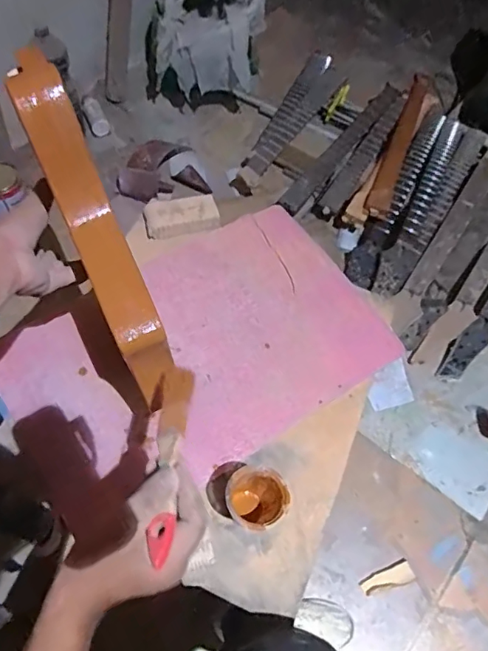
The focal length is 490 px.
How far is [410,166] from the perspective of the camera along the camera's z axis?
1404 mm

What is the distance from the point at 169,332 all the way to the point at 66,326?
5.97 inches

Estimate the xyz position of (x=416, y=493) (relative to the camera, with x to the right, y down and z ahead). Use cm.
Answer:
(36.5, 36.1, 104.5)

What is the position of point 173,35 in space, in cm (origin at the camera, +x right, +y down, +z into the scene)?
(-18.3, -73.5, 127.7)

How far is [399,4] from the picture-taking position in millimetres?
1745

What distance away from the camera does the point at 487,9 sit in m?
1.664

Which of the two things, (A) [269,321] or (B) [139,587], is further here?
(A) [269,321]

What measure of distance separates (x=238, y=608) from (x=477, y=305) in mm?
954

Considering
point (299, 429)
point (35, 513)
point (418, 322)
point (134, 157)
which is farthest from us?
point (134, 157)

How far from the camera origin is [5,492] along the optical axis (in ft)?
1.934

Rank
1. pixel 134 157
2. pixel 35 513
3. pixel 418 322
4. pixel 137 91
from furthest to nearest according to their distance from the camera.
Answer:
pixel 137 91, pixel 134 157, pixel 418 322, pixel 35 513

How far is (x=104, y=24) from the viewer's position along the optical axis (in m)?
1.411

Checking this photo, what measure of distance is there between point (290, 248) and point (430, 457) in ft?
1.998

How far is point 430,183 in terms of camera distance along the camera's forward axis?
1382 millimetres

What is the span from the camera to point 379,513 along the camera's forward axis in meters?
1.017

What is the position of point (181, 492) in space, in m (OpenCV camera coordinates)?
(-0.050, 0.133, 0.374)

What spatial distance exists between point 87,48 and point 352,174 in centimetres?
84.1

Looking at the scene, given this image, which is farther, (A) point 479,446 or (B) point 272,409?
(A) point 479,446

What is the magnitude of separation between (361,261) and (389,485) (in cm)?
56.1

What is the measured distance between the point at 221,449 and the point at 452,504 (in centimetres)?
65.7

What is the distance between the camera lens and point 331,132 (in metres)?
1.475

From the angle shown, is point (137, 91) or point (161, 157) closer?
point (161, 157)

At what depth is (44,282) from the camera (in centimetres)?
48.8
